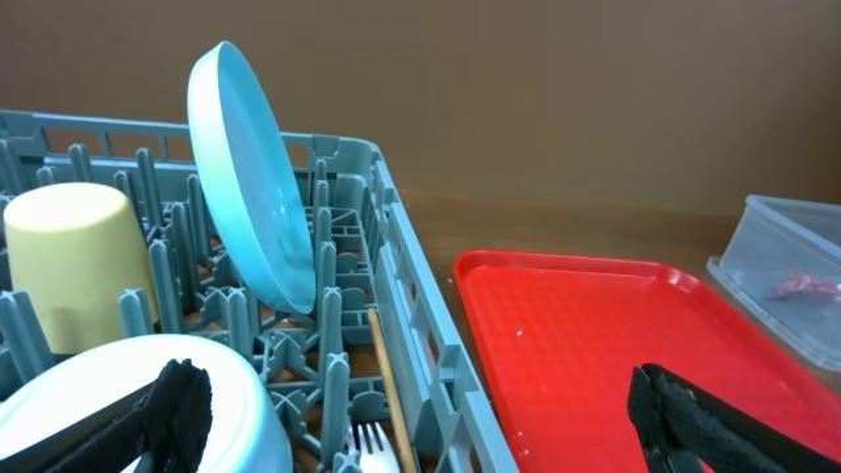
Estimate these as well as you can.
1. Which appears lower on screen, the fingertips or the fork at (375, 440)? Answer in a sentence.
The fork at (375, 440) is lower in the image.
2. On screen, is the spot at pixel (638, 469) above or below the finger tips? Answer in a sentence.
The spot at pixel (638, 469) appears below the finger tips in the picture.
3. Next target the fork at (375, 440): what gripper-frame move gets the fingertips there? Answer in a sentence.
I can touch the fork at (375, 440) with my fingertips by moving 3 cm to the left, 14 cm down and 9 cm forward.
